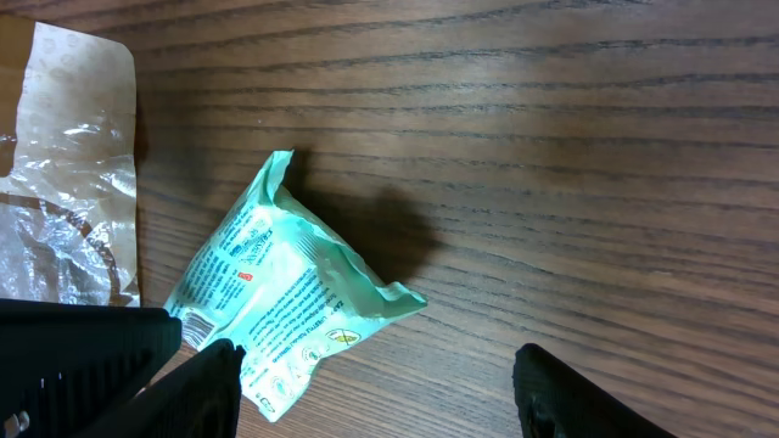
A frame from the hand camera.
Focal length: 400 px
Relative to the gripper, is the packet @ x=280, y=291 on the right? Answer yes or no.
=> no
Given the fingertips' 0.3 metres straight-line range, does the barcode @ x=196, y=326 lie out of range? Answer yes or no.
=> no
